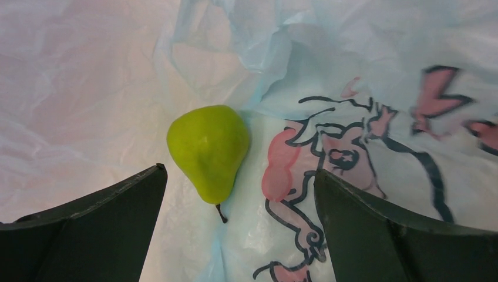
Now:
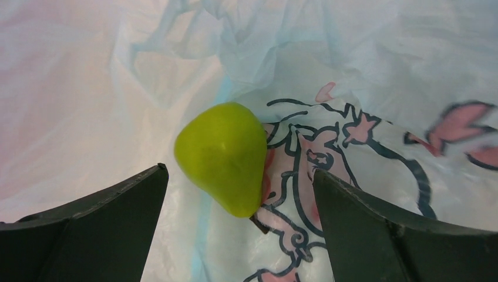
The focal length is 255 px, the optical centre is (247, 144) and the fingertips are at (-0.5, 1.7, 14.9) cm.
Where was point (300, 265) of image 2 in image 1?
[312, 263]
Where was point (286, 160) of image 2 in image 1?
[311, 159]
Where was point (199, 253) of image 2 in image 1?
[219, 238]
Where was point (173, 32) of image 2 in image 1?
[193, 22]
